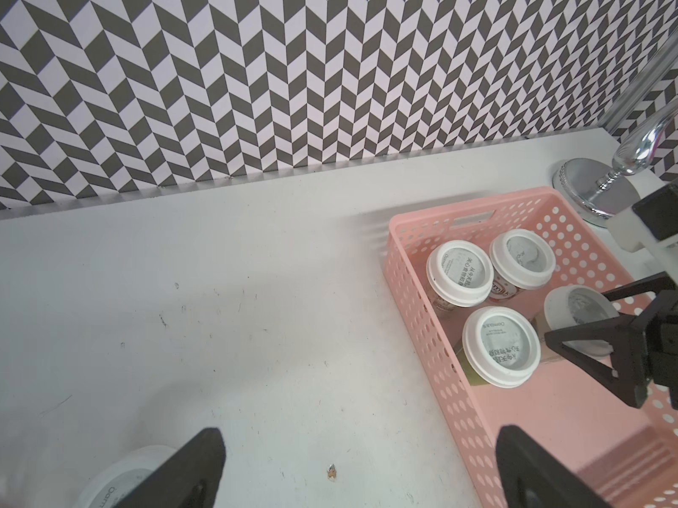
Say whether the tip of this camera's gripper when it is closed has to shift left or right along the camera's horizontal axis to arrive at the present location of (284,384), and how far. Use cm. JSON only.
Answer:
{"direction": "left", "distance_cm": 5.9}

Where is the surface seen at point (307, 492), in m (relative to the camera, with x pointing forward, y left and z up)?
(0.247, 0.028, -0.203)

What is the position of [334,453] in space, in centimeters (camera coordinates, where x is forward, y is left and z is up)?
(26.6, 0.5, -18.1)

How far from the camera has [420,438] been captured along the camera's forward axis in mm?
280

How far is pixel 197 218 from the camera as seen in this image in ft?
1.302

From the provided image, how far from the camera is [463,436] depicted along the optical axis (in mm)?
262

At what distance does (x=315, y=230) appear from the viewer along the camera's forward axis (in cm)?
41.0

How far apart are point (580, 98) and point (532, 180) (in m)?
0.226

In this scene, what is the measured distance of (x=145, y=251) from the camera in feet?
1.191

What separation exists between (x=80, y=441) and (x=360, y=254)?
34.1cm

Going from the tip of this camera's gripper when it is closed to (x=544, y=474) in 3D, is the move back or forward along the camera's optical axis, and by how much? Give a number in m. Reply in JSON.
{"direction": "back", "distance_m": 0.030}

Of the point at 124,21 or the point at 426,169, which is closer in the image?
the point at 124,21

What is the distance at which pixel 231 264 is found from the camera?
1.206 ft

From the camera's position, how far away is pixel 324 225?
0.417m

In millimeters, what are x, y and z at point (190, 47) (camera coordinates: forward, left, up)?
(328, 163, 212)

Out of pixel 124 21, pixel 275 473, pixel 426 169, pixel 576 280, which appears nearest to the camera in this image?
pixel 275 473

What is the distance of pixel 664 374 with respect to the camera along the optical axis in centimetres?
19.8

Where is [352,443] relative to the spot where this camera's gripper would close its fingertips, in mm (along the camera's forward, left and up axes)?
(180, -12, -120)

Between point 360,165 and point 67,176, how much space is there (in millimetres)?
413

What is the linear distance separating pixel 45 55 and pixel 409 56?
1.357ft

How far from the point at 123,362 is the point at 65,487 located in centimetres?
9.8

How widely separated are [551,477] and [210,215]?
419mm

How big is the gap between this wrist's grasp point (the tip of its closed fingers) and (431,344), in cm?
21.9

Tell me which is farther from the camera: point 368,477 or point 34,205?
point 34,205

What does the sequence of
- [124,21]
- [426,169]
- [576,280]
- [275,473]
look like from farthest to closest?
[426,169] > [576,280] > [124,21] > [275,473]

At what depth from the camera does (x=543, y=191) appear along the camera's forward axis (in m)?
0.390
